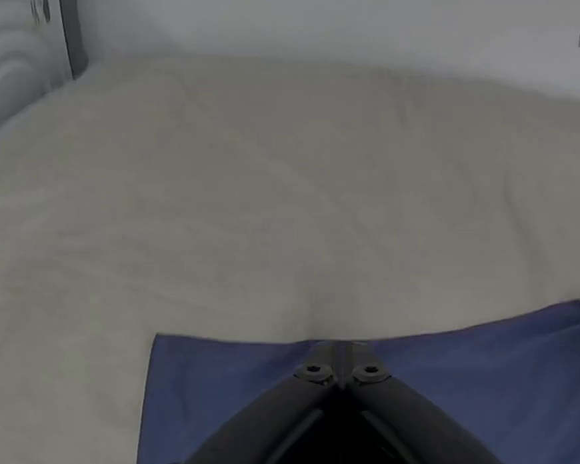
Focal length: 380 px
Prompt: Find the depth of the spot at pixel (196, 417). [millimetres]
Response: It's about 276 mm away.

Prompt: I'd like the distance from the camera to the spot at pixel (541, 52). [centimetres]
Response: It's roughly 81.8 cm from the lens.

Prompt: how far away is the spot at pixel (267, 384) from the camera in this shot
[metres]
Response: About 0.297 m from the camera.

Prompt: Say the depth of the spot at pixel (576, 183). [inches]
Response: The spot at pixel (576, 183) sits about 19.3 in away.

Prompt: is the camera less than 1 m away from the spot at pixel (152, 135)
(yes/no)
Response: yes

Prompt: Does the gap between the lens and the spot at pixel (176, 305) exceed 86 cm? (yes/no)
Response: no

